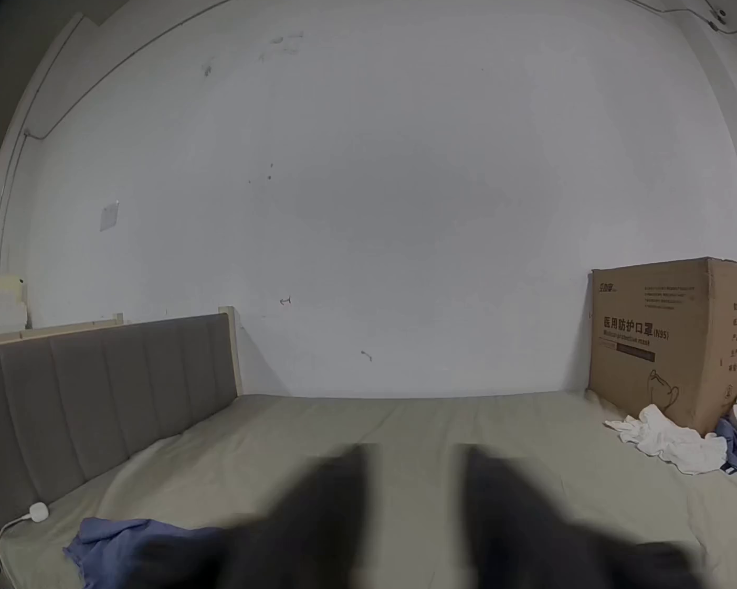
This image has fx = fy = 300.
For the point at x=470, y=345 versus the point at x=255, y=382, closer to the camera is the point at x=470, y=345.
In this image, the depth of the point at x=513, y=190 is roughly 104.7cm.
Measured from the camera, the point at x=449, y=208 is 109.6cm away.
From the lens, the point at x=540, y=141 is about 102.0cm away.
Relative to the camera, the point at x=487, y=171 sits at a depth of 106.7cm.
